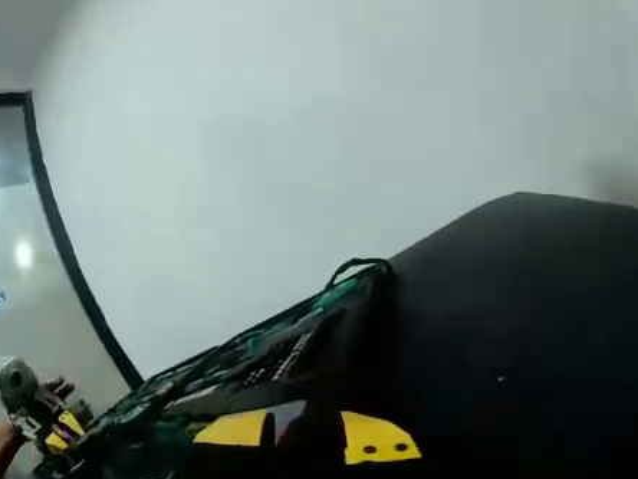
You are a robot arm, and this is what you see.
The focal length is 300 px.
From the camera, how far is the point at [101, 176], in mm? Somewhere near 770 mm.
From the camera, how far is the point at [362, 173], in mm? Somewhere near 551 mm.
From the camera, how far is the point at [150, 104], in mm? Somewhere near 667 mm.
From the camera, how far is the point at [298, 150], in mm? Somewhere near 579 mm.
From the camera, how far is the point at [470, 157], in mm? Somewhere near 484 mm.
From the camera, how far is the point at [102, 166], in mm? Somewhere near 762 mm.
